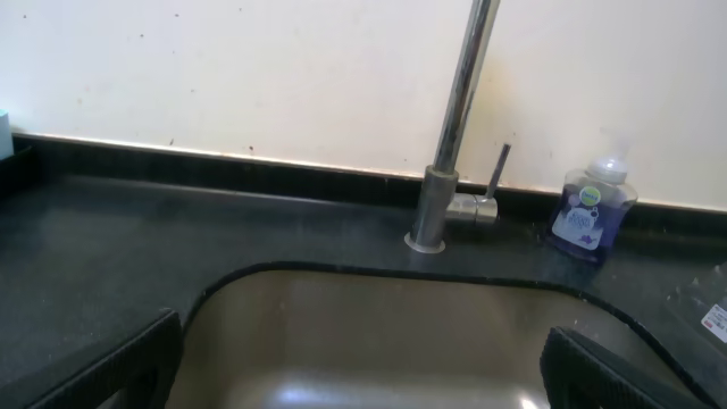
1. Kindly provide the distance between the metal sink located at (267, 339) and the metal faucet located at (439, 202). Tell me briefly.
Close to 0.231 m.
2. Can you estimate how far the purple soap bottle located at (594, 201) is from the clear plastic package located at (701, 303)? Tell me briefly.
0.148 m
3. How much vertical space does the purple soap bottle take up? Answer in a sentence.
It stands 0.111 m high.
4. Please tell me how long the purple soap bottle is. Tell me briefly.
Around 0.134 m, longest side.
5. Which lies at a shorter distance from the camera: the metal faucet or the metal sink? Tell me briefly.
The metal sink, I think.
